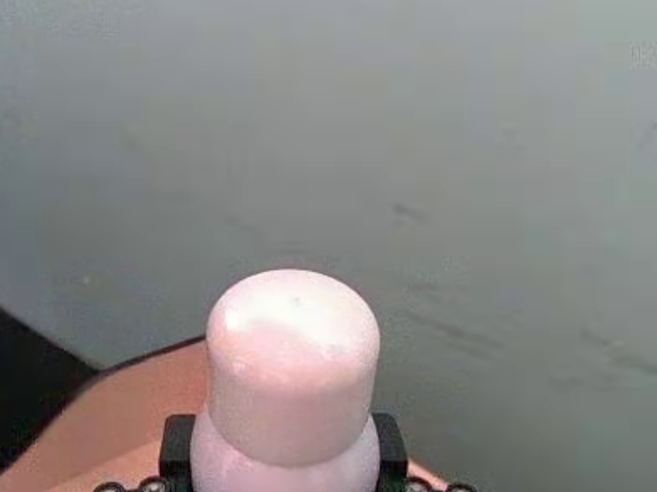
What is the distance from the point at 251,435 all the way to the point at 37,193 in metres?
0.507

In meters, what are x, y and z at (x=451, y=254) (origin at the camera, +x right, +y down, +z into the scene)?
(0.065, 0.004, 0.366)

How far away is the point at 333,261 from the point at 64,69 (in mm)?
277

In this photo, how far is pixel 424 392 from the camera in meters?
0.397

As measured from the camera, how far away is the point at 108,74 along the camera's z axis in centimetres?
47.7

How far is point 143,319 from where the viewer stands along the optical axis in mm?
522

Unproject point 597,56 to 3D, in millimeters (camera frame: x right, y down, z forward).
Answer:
(118, -84, 305)

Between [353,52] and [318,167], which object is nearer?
[353,52]

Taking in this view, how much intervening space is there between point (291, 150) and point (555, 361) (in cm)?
18.8

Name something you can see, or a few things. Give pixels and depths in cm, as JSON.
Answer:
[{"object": "cap", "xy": [291, 350], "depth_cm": 11.9}]

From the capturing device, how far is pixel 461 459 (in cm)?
39.4

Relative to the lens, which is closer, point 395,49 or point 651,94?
point 651,94

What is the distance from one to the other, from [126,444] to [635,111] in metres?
0.297

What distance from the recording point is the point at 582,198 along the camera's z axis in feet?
1.061

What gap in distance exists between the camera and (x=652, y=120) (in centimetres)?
30.0

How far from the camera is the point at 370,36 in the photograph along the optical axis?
358mm

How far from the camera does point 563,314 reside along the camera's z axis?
34.2cm

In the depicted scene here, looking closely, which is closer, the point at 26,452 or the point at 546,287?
the point at 26,452
